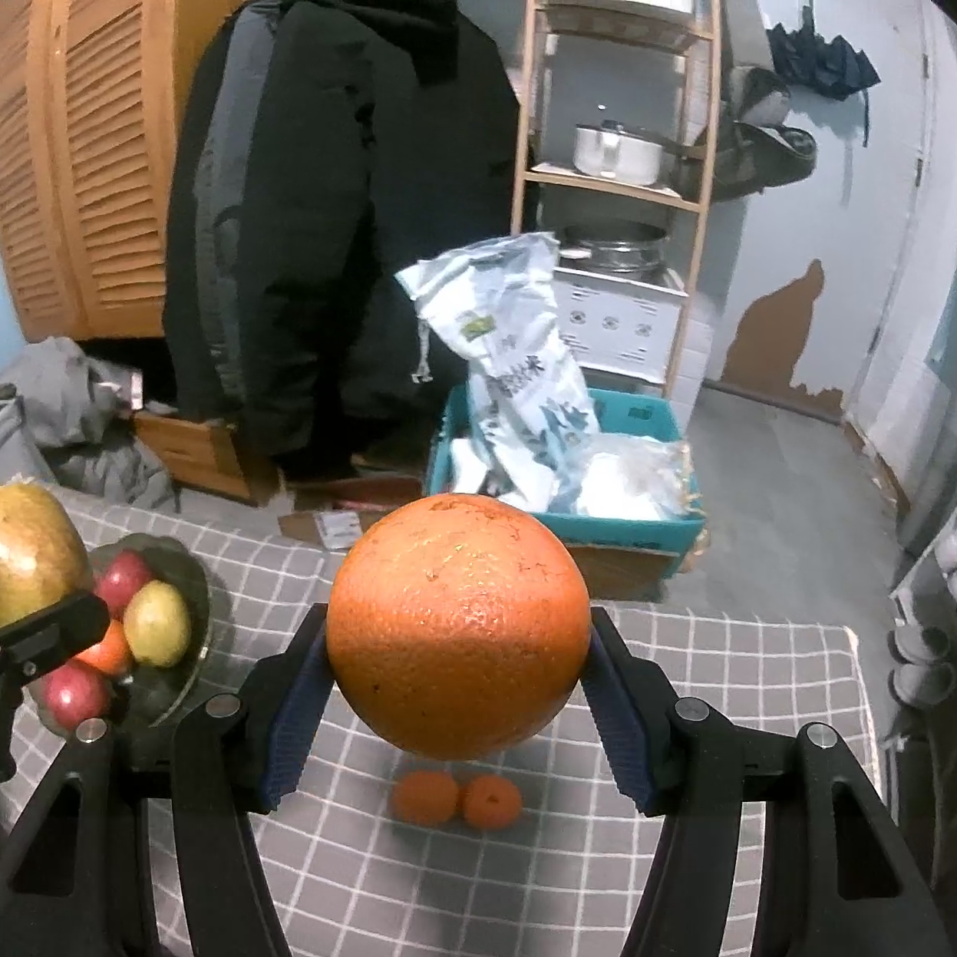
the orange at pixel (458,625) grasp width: 6cm
